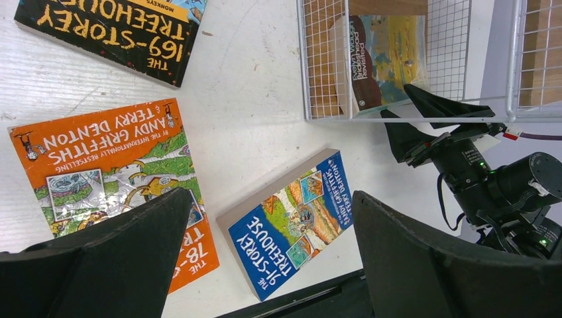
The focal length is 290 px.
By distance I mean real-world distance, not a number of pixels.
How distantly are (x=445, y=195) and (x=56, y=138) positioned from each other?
0.714m

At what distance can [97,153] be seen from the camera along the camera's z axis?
0.248 metres

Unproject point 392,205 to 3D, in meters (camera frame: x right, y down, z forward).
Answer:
(0.222, 0.085, 0.561)

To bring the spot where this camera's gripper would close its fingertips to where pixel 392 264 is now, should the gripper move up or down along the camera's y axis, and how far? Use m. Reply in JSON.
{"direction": "down", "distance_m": 0.017}

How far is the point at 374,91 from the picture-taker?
418 mm

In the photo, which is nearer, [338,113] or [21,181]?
[21,181]

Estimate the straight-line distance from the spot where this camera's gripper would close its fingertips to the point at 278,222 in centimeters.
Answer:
23.2

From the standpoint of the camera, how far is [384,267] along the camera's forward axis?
10.2 centimetres

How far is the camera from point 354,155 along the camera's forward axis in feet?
1.564

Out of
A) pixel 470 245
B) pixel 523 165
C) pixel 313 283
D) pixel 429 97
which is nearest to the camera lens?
pixel 470 245

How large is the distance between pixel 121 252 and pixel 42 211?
204mm

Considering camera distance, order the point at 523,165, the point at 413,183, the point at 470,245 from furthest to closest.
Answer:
the point at 413,183, the point at 523,165, the point at 470,245

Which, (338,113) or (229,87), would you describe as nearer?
(229,87)

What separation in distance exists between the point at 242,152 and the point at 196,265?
142 mm

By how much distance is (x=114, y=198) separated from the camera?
261mm

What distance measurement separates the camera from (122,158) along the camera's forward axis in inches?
10.26

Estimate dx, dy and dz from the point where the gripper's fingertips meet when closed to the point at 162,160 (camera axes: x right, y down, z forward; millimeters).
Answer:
(-110, -19, 132)

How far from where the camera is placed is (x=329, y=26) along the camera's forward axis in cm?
36.6

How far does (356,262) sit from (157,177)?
389 mm

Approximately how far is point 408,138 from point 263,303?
1.074ft

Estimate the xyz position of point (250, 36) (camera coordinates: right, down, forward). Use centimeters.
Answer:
(-3.5, -15.2, 34.3)

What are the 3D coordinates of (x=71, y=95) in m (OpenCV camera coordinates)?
(-0.185, -0.060, 0.253)

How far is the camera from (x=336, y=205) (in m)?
0.432

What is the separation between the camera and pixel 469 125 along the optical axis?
0.389m

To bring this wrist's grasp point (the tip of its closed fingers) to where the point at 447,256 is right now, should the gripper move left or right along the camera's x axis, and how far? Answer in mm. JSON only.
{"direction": "right", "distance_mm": 44}

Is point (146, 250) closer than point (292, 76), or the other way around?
point (146, 250)

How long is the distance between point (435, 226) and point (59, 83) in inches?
28.90
